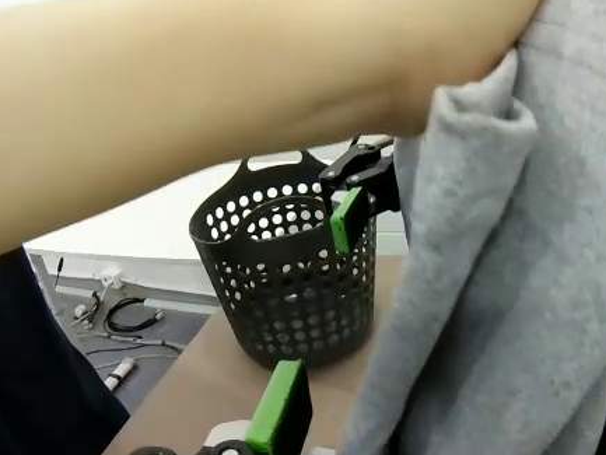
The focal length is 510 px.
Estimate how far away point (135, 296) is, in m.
2.195
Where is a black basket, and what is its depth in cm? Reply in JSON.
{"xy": [296, 296], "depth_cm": 56.1}
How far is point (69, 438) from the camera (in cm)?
47.5
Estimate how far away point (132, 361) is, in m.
1.841
